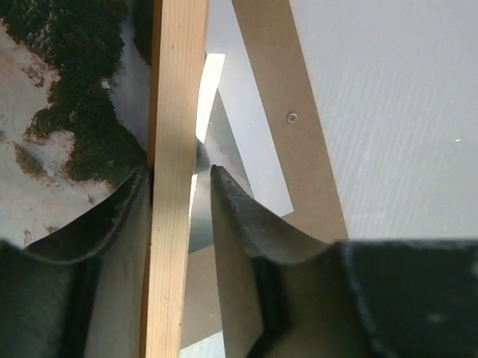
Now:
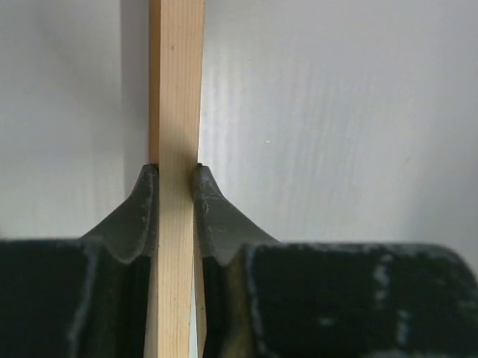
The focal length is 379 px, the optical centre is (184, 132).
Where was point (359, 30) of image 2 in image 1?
out of view
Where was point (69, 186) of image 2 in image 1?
[394, 129]
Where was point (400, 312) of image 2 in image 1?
on the gripper
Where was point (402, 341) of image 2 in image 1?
on the gripper
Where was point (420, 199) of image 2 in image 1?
out of view
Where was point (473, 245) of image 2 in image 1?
out of view
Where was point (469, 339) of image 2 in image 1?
on the gripper
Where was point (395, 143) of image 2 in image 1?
out of view
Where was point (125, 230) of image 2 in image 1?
on the gripper
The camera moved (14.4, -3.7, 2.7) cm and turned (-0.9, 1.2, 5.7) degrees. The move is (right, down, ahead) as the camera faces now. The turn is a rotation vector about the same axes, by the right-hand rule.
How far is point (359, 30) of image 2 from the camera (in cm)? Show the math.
In image 1: out of view, so can't triangulate
Depth by eye ≈ 17.0 cm
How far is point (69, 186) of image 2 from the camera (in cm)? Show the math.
In image 1: (394, 129)
Lens distortion: small
With the camera's turn undone = (394, 129) rotated by (0.9, -1.2, -5.7) degrees = (382, 103)
Shift in x = 382 - 69 = 313 px
Pixels from centre = 382 - 184 = 198 px
Depth = (focal length * move right - pixels from centre * move ahead) / shift = (379 * 14.4 - 198 * 2.7) / 313 = (5457.6 - 534.6) / 313 = 4923 / 313 = 15.7 cm
